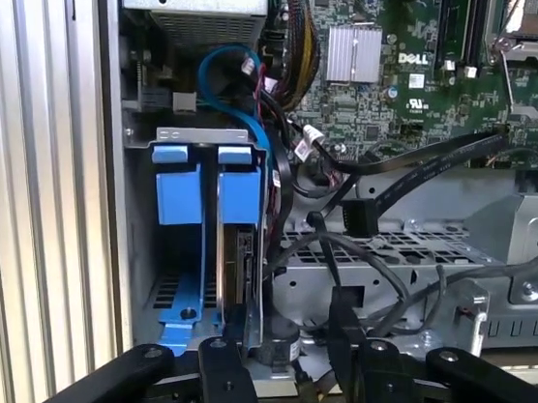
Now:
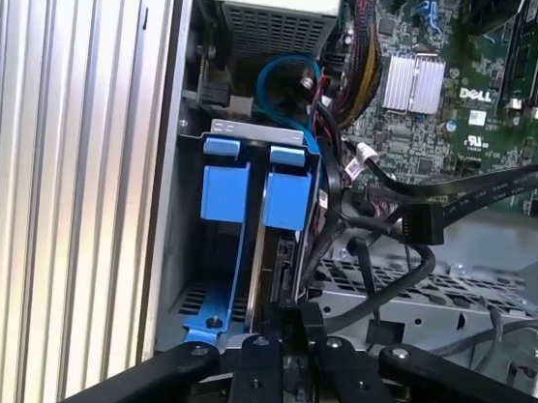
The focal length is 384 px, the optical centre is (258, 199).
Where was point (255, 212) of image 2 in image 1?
[212, 208]
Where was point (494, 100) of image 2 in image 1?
[431, 63]
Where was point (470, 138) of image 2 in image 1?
[411, 101]
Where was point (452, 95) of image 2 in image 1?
[391, 61]
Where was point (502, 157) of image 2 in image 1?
[442, 116]
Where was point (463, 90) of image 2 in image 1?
[401, 55]
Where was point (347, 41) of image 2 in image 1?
[285, 17]
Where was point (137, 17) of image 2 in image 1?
[65, 9]
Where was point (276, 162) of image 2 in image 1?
[224, 163]
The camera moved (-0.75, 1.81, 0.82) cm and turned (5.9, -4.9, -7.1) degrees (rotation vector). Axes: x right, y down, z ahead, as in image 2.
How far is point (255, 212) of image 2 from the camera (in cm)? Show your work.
Match in image 1: (212, 208)
Lens distortion: small
With the camera's turn undone = (212, 208) rotated by (-5.9, 4.9, 7.1) degrees = (242, 244)
Shift in y = 244 - 212 = 32 px
Pixels from centre = 244 - 199 = 45 px
Depth = (focal length · move down - pixels from centre · move ahead) / shift = (384 · 1.81 - 45 · 0.82) / 32 = (695.04 - 36.9) / 32 = 658.14 / 32 = 20.6 cm
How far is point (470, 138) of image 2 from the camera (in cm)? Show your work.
Match in image 1: (411, 101)
Lens distortion: small
With the camera's turn undone = (411, 101) rotated by (-5.9, 4.9, 7.1) degrees = (456, 161)
Shift in y = 161 - 138 = 23 px
Pixels from centre = 161 - 199 = -38 px
Depth = (focal length · move down - pixels from centre · move ahead) / shift = (384 · 1.81 - (-38) · 0.82) / 23 = (695.04 - (-31.16)) / 23 = 726.2 / 23 = 31.6 cm
